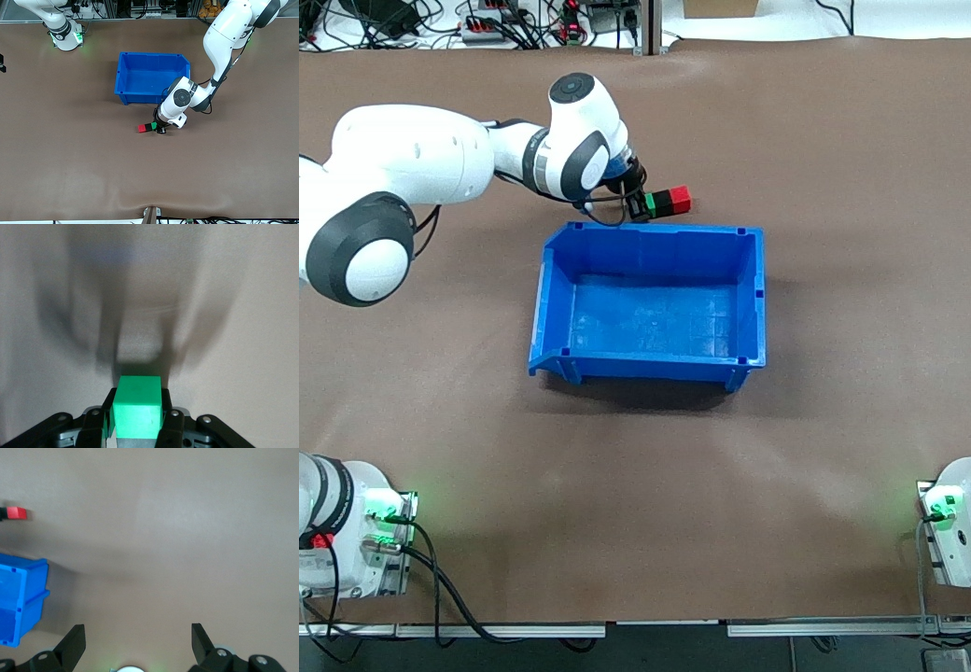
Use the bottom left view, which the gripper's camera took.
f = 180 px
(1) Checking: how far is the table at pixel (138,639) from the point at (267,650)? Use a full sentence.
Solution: The vector from the table at pixel (138,639) to the point at (267,650) has a length of 20.1in.
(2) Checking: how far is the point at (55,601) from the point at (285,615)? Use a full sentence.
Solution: The vector from the point at (55,601) to the point at (285,615) has a length of 34.2in.
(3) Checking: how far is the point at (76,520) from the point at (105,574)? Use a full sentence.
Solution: The vector from the point at (76,520) to the point at (105,574) has a length of 8.4in.
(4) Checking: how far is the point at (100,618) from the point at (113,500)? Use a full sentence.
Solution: The vector from the point at (100,618) to the point at (113,500) has a length of 17.1in.
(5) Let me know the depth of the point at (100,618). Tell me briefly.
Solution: The depth of the point at (100,618) is 27.0in.
